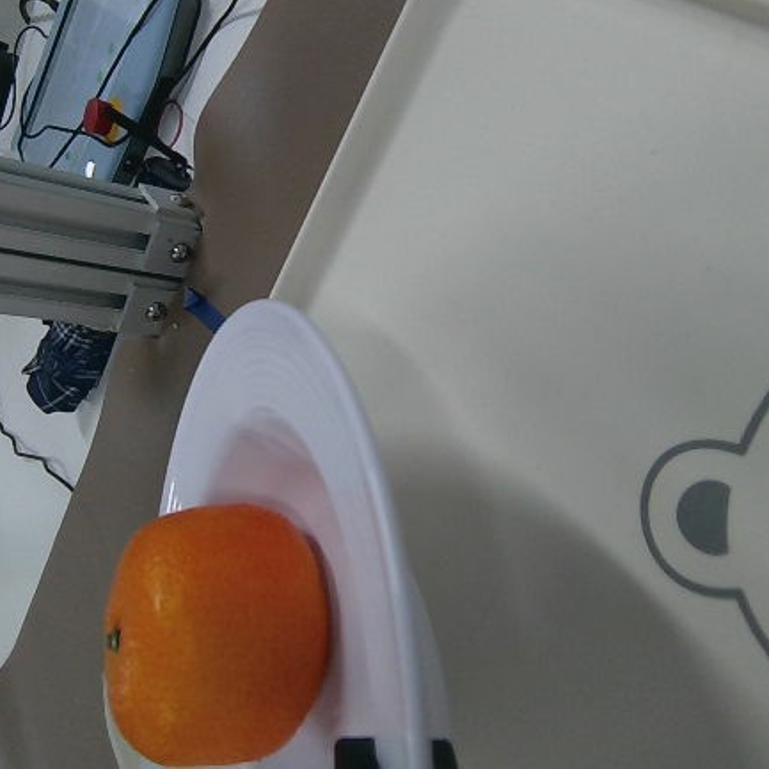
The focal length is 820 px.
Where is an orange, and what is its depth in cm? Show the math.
Location: (219, 622)
Endpoints: (105, 634), (327, 634)
Span in the image = 327 - 105 = 222 px
True span ≈ 5.3 cm
Distance = focal length * true span / span in the image = 820 * 5.3 / 222 = 19.6 cm
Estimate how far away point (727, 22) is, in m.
0.20
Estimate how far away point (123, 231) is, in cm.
37.4
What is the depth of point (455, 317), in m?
0.26
